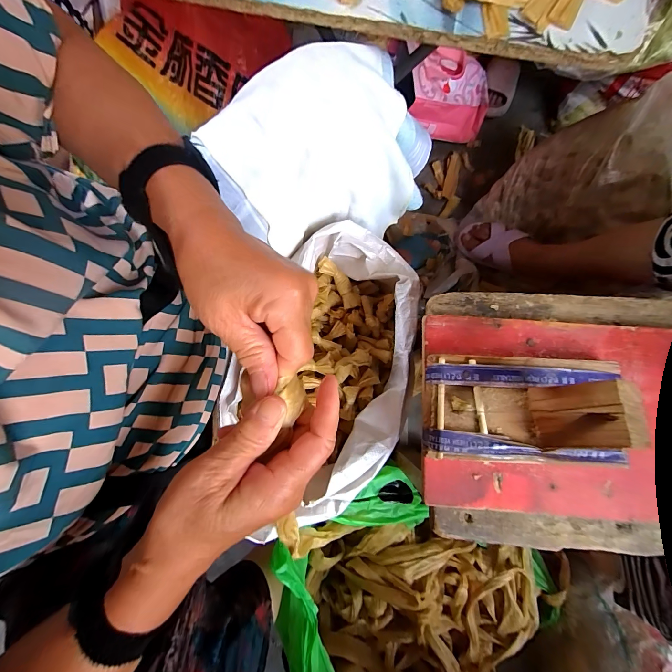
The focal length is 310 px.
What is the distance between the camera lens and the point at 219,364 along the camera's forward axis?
0.358 m

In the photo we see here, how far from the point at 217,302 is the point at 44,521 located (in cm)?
20.5

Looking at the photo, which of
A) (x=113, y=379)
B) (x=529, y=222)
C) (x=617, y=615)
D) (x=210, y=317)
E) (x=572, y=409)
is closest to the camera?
(x=210, y=317)

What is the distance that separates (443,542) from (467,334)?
1.467 ft

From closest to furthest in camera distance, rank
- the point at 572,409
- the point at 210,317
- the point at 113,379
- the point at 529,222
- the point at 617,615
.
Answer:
1. the point at 210,317
2. the point at 572,409
3. the point at 113,379
4. the point at 617,615
5. the point at 529,222

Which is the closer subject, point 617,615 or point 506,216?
point 617,615

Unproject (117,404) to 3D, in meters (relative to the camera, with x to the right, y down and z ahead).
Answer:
(-0.175, 0.055, 0.252)

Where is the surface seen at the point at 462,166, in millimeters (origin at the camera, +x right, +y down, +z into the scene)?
(333, -446, 830)

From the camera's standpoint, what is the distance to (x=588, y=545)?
0.267m

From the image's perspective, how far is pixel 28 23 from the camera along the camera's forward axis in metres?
0.190

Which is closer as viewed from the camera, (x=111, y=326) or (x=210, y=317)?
(x=210, y=317)

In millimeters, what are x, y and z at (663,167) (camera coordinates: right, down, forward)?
(571, -294, 549)

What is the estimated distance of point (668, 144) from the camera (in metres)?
0.500

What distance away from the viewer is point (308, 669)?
42.1 cm

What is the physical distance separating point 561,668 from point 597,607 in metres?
0.143

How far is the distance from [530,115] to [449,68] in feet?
0.978

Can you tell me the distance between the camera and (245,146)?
327 millimetres

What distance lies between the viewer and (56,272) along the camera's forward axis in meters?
0.203

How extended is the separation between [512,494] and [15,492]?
36.8 centimetres

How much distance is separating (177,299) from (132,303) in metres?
0.058

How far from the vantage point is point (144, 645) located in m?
0.180

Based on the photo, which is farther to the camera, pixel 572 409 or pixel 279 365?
pixel 572 409

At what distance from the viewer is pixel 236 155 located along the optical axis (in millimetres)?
329
